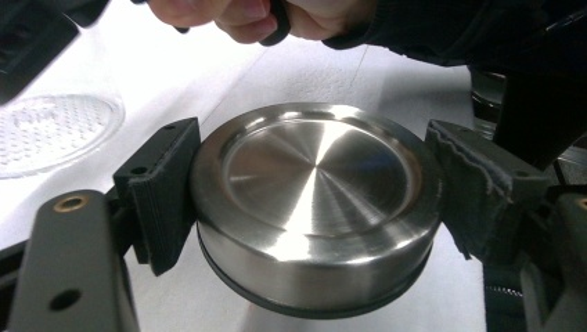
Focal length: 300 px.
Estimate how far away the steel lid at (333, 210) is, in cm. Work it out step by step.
Real span ≈ 6.2 cm
Opposite edges: (198, 210), (436, 210)
Span in the image = 436 - 198 = 238 px
Depth = focal length × real span / span in the image = 300 × 6.2 / 238 = 7.8 cm
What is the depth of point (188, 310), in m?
0.144
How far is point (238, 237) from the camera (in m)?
0.070
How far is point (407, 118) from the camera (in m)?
0.248
